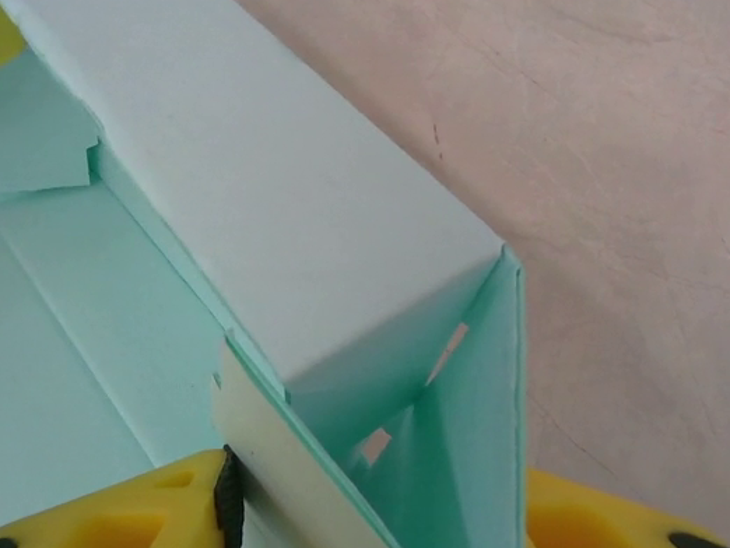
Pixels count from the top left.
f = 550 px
front-most of the spot at x=609, y=183, the spot at x=133, y=533	The spot at x=133, y=533
depth to the spot at x=471, y=290	9 centimeters
the spot at x=627, y=98 depth (from camera)	25 centimeters
lens-to-spot at x=397, y=137 distance	23 centimeters
lens-to-spot at x=444, y=20 distance	26 centimeters
sensor-to-spot at x=604, y=111 distance	25 centimeters
